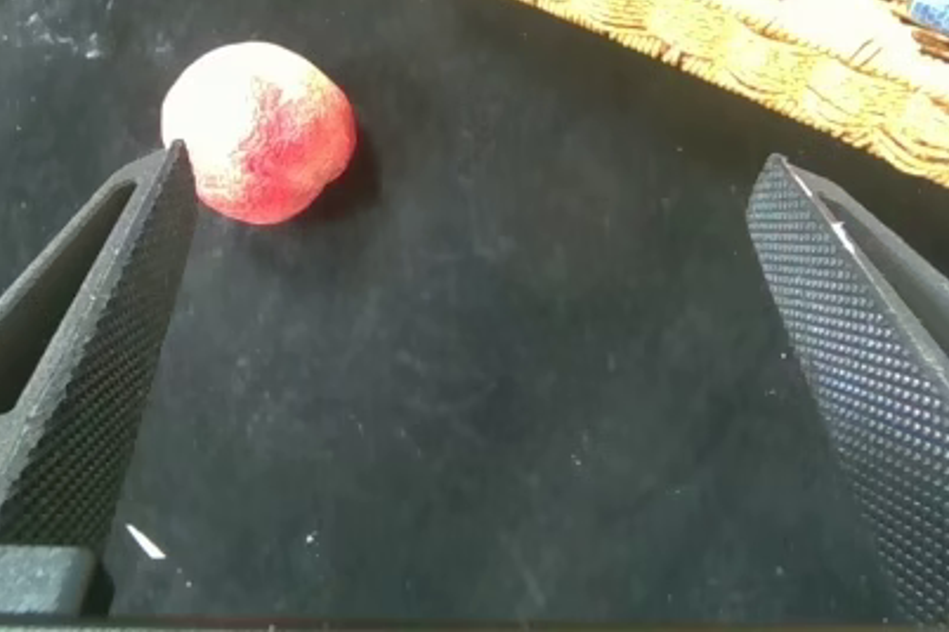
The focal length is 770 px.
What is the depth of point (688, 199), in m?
0.272
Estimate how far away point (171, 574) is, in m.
0.305
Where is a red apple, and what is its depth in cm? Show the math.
Pixel: (260, 116)
Edge pixels: (194, 62), (318, 195)
Span in pixels = √((318 - 194)² + (195 - 62)²) = 182 px
Real span ≈ 6.7 cm
Distance = focal length · real span / span in pixels = 770 · 6.7 / 182 = 28.3 cm
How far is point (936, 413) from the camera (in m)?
0.078
